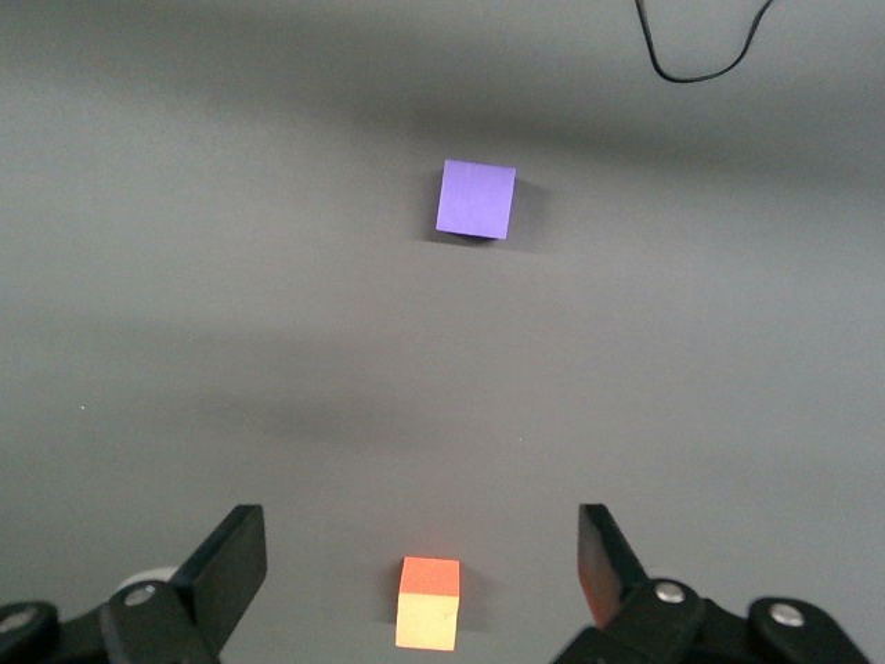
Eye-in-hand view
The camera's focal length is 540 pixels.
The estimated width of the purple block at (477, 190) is 2 in.
